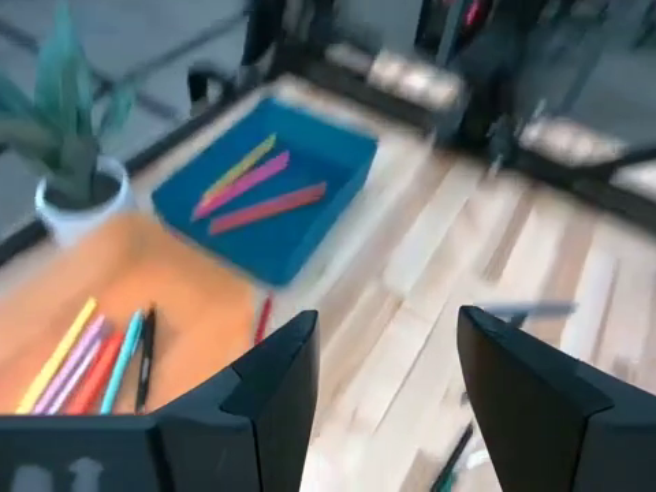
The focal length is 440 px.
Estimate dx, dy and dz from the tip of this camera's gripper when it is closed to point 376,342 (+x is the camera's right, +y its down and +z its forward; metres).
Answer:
(0.039, 0.086, 0.375)

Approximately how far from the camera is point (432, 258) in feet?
1.842

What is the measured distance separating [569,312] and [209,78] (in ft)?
2.112

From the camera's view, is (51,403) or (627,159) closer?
(51,403)

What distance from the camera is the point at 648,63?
2.641 metres

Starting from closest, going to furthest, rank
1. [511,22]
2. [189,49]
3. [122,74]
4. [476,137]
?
[511,22]
[476,137]
[122,74]
[189,49]

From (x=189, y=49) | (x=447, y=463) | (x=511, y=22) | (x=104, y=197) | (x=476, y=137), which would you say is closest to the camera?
(x=447, y=463)

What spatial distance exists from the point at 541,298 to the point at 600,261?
0.120m

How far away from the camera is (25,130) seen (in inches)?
15.09

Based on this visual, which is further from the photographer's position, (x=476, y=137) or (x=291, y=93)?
(x=291, y=93)

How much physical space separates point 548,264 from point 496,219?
93 millimetres

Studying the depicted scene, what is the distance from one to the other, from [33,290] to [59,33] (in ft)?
0.809

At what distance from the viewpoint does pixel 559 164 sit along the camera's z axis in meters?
0.654

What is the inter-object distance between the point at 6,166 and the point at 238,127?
158.6 centimetres

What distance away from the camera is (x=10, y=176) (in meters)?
1.703

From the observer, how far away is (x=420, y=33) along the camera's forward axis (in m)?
2.535

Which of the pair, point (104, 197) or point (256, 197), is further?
point (256, 197)

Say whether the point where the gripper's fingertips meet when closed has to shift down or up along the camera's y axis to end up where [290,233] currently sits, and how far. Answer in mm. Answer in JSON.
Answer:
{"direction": "up", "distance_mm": 37}

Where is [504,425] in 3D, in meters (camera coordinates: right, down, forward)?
(0.032, 0.033, 0.079)

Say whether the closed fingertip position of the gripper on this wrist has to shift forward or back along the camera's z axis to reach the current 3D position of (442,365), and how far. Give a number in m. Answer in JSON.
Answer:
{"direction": "forward", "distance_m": 0.361}

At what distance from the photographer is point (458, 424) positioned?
0.432m

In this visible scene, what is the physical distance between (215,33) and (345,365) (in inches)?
97.39

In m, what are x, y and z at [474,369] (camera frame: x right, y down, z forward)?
(0.031, 0.026, 0.092)

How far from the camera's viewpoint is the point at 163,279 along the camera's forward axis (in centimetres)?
51.1

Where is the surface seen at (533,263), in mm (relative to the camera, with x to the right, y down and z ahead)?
(270, 22, 569)

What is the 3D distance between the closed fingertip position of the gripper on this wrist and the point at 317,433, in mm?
350

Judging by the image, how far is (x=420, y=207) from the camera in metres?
0.619
